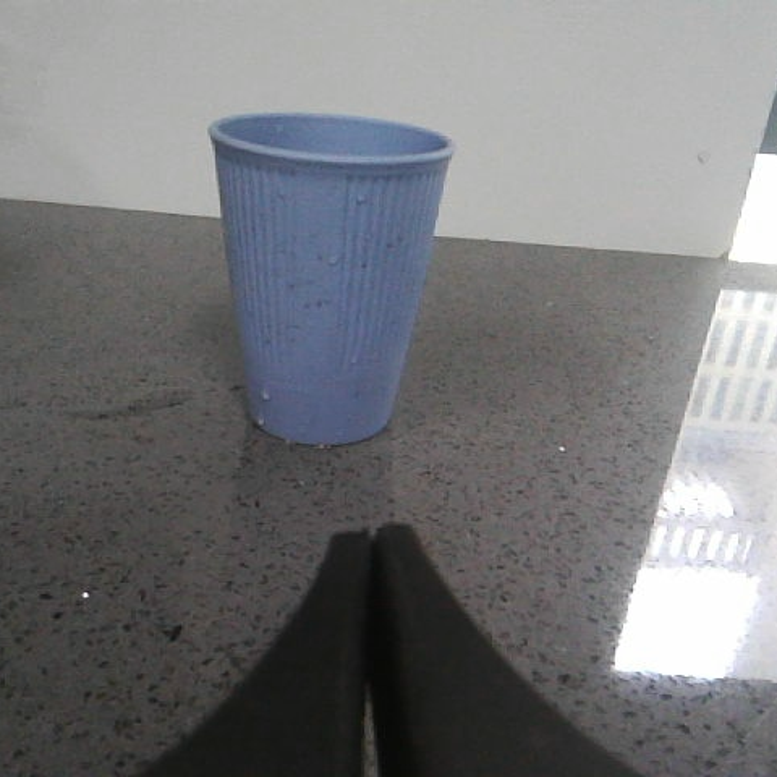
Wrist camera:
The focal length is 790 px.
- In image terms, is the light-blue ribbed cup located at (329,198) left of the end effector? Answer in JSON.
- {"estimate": true}
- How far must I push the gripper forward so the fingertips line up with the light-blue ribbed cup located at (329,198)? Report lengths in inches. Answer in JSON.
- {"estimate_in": 5.6}
